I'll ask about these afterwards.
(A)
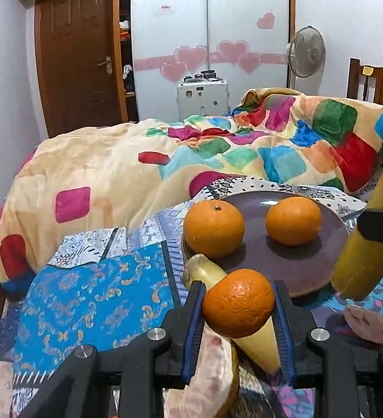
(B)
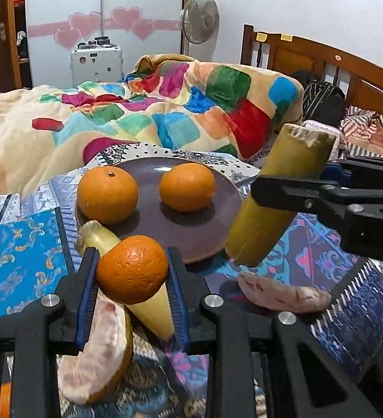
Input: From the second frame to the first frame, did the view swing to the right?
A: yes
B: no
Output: B: no
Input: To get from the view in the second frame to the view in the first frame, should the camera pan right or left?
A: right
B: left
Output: B: left
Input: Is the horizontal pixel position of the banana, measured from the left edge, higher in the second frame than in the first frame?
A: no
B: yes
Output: A: no
